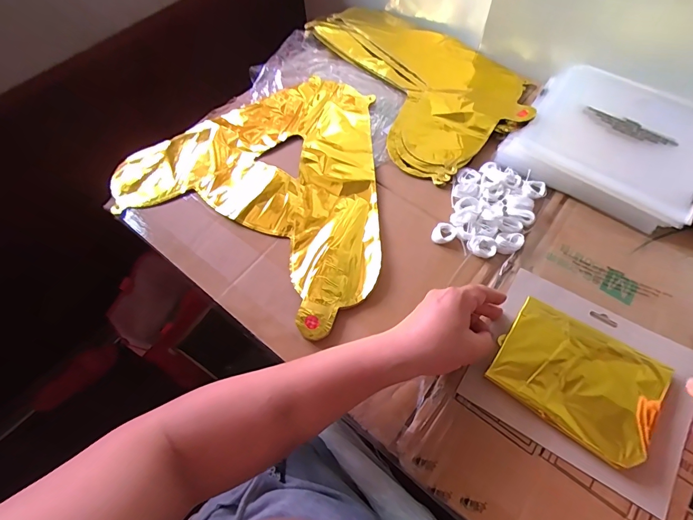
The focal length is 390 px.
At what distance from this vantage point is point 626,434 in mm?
347

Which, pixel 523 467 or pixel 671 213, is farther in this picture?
pixel 671 213

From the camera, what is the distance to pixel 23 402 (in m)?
1.138

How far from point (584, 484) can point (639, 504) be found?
43mm

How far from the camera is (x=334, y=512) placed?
1.454 ft

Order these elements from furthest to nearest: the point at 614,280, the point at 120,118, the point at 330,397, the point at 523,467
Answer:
the point at 120,118 > the point at 614,280 > the point at 523,467 > the point at 330,397

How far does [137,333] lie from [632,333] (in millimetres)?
1075

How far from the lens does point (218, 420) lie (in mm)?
291

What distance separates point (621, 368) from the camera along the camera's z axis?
0.377 m

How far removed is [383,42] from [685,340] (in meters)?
0.613

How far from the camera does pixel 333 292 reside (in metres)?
0.437

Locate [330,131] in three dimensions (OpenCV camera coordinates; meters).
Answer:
(-0.024, -0.190, 0.569)

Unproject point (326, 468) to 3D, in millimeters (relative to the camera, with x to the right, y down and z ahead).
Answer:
(-28, 290, 537)

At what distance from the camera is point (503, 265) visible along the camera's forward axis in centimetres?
45.3

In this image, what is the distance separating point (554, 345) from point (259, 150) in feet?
1.474

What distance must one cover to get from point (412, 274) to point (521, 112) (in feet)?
0.975

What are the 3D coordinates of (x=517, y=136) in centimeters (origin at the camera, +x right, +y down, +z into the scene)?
(22.9, -16.6, 51.7)

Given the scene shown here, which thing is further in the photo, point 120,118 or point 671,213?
point 120,118

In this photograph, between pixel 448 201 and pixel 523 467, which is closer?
pixel 523 467

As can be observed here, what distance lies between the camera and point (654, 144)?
0.508m

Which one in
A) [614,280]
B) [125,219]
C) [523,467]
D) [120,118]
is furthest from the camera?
[120,118]

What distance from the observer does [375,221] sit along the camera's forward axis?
0.480 metres

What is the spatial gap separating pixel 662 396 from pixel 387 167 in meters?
0.391
